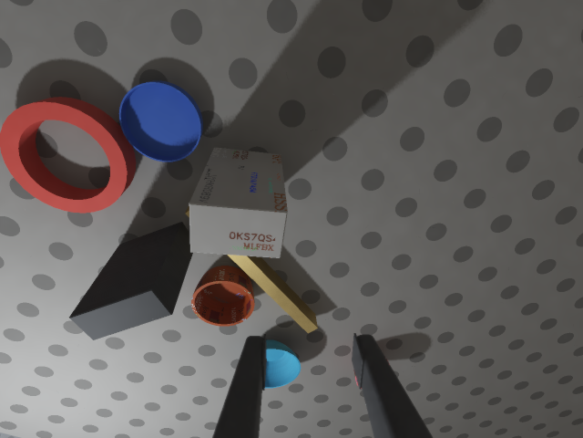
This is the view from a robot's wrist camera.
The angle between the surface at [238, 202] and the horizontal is 90 deg.
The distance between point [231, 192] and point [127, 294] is 0.129 m.
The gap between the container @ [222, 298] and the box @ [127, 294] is 0.035 m.
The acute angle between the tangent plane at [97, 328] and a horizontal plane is 0 deg.
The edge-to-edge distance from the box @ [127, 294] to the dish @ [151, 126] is 0.074 m.
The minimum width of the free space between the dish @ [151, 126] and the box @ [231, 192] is 0.015 m.
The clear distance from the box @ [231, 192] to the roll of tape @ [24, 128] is 0.077 m.
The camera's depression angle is 59 deg.
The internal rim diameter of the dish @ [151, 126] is 0.068 m.
